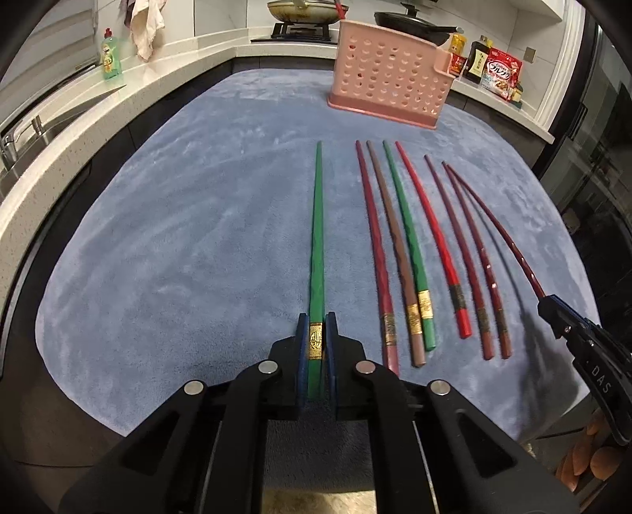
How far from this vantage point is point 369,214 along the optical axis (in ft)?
0.623

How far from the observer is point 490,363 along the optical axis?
129 millimetres

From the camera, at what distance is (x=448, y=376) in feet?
0.406

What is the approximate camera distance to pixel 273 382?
0.070 meters

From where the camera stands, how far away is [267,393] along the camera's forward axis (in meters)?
0.065

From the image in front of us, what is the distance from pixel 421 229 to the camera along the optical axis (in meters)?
0.191

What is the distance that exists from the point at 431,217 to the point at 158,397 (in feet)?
0.794

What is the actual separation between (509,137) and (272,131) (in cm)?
100.9

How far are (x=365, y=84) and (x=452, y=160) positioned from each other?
0.165 m

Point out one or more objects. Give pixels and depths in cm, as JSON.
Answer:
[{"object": "blue-grey cloth", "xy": [178, 237], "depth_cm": 15.8}, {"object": "green chopstick", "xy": [317, 237], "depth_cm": 16.9}, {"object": "bright red chopstick", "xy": [437, 233], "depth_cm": 18.5}, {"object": "brown chopstick", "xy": [401, 256], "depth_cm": 16.8}, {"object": "maroon chopstick", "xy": [375, 253], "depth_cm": 16.8}]

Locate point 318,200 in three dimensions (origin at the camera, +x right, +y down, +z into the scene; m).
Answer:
(0.001, -0.045, 0.191)

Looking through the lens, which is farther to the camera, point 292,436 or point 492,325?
point 492,325

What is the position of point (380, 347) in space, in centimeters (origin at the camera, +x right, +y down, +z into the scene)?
(3.7, 5.3, 13.2)

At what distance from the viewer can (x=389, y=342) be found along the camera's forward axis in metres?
0.132

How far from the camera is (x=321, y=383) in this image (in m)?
0.115

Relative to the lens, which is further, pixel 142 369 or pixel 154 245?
pixel 154 245

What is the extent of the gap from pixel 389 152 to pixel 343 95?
0.457ft
